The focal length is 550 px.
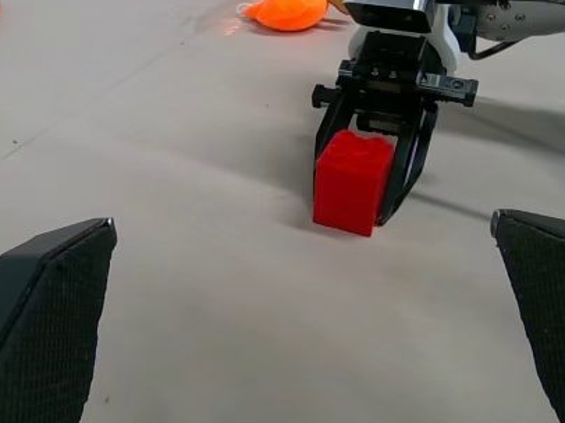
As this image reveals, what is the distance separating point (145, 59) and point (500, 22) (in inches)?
11.66

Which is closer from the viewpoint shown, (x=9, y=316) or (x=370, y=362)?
(x=9, y=316)

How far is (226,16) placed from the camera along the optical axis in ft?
1.932

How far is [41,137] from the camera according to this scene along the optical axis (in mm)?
360

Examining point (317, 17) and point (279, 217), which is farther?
point (317, 17)

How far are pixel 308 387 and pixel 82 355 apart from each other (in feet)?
0.430

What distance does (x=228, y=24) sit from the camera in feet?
1.854

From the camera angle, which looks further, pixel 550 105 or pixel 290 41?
pixel 290 41

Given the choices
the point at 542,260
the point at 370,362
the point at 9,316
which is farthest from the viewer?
the point at 370,362

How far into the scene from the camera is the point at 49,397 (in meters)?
0.069

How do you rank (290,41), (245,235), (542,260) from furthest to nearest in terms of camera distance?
(290,41), (245,235), (542,260)

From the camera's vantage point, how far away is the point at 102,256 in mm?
93

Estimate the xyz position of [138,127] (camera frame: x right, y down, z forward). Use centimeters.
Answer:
(-9.9, -5.8, 37.2)

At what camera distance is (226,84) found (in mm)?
433

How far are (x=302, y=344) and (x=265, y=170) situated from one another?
0.133 meters

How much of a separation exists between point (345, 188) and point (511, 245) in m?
0.167

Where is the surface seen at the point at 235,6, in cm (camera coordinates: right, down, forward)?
(-5.3, -23.5, 62.0)

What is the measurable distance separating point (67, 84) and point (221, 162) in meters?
0.188

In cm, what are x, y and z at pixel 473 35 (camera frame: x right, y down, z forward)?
(11.6, -10.7, 33.5)

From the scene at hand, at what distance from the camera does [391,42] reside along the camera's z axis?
309 millimetres

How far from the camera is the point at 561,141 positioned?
35.9 cm

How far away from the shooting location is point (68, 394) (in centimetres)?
7.6

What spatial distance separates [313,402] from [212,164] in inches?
6.82
